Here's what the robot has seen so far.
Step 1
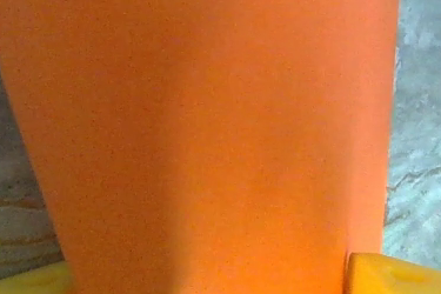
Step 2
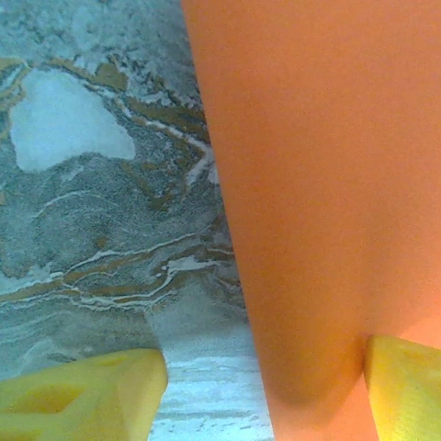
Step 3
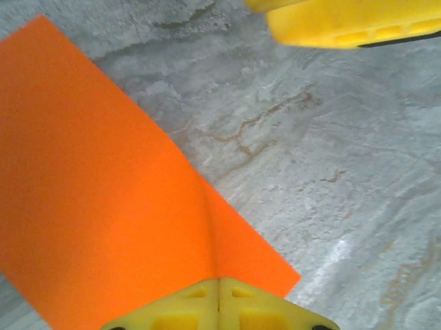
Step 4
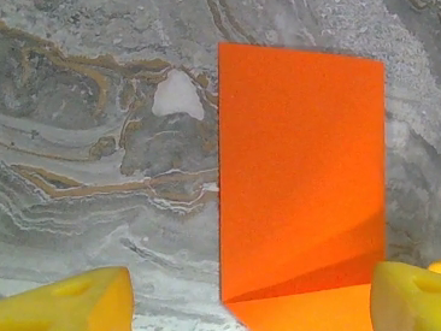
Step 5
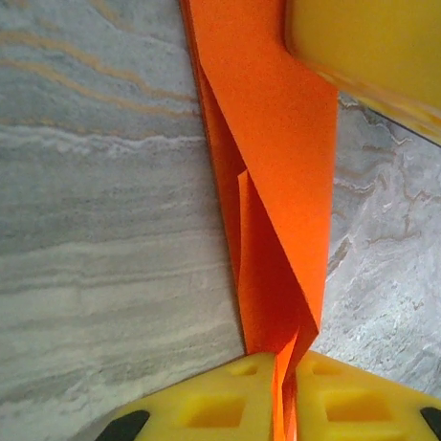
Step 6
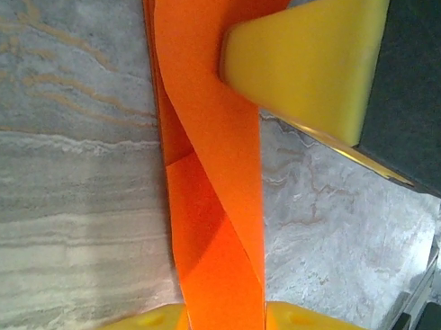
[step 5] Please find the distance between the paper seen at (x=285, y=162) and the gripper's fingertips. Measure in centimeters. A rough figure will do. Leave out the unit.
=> 5
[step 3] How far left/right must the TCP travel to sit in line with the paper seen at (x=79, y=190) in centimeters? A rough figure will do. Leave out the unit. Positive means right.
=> -7
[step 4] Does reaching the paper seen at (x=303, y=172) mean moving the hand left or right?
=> right
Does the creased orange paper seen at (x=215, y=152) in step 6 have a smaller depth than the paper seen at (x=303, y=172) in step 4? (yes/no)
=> Yes
